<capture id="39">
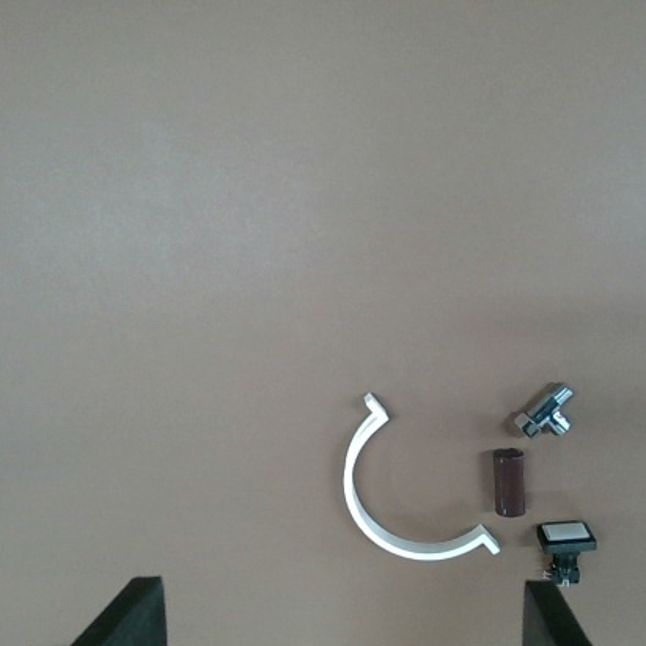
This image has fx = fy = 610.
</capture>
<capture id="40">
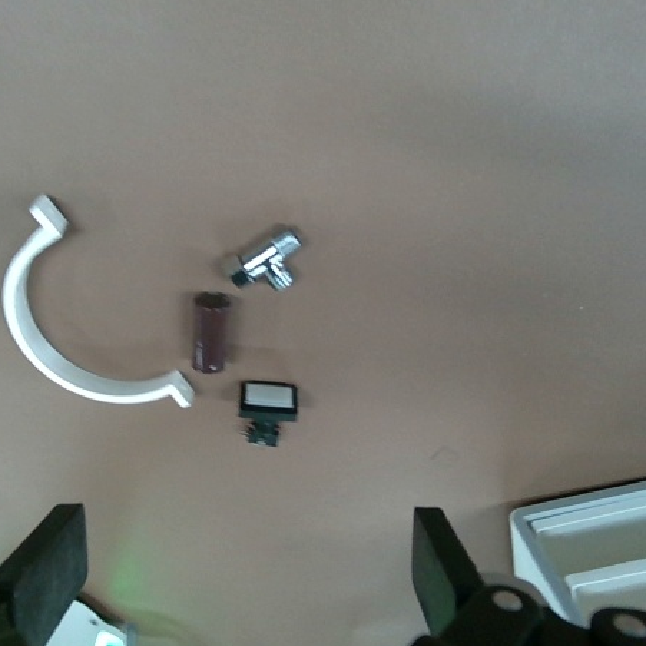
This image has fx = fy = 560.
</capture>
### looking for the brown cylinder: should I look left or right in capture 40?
Left

